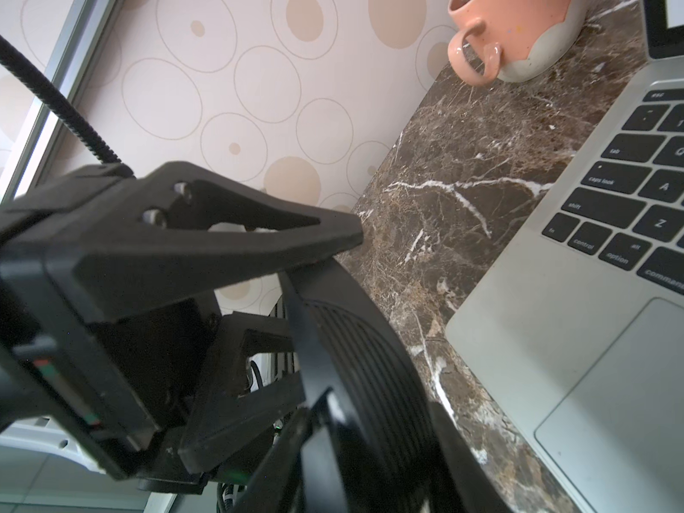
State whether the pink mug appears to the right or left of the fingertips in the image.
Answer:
right
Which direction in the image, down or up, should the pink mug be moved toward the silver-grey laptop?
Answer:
down
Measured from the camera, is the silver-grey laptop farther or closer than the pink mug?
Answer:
closer
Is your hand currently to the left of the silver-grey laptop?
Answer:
yes
